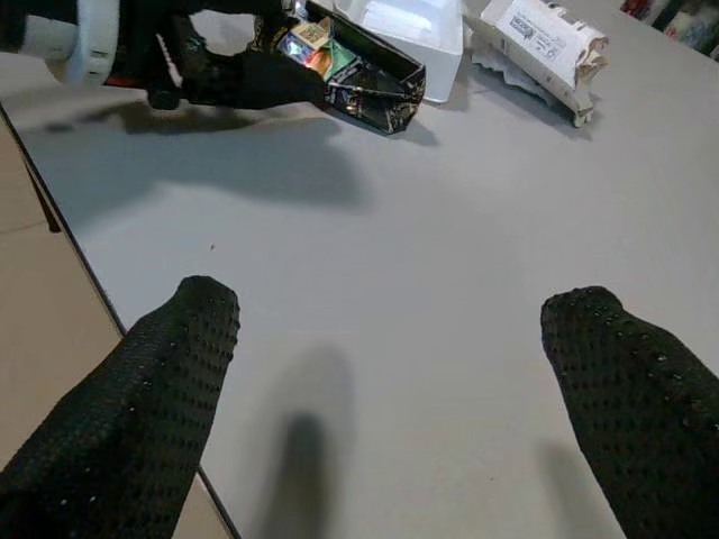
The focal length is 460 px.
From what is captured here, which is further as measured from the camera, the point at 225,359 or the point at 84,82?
the point at 84,82

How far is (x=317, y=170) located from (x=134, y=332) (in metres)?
0.159

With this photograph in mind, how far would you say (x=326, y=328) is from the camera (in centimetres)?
16.1

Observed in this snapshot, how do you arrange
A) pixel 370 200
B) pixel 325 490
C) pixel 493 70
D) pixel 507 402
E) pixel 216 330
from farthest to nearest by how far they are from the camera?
pixel 493 70 > pixel 370 200 > pixel 507 402 > pixel 325 490 > pixel 216 330

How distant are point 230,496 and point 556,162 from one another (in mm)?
265

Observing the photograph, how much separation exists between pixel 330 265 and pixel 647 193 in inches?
9.04

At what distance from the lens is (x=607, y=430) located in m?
0.077

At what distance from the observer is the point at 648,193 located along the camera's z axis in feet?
0.947

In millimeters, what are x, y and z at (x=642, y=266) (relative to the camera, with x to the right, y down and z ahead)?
(148, -1, 233)

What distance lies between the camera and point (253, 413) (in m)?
0.135

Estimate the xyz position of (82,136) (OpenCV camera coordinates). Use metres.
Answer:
(-0.119, -0.057, 0.194)

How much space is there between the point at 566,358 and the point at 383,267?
0.339 ft

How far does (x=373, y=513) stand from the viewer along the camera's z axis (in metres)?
0.125

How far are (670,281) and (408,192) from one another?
142 mm

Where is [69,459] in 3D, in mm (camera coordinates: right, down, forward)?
(-33, 22, 52)

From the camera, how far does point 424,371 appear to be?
0.160m

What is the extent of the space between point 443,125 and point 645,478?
0.245 m

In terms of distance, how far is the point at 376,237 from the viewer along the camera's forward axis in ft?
0.650

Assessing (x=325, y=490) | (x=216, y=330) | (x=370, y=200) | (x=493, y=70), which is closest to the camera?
(x=216, y=330)

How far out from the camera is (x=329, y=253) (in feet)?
0.608

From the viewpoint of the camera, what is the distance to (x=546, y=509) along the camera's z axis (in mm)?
137

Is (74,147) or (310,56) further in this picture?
(310,56)
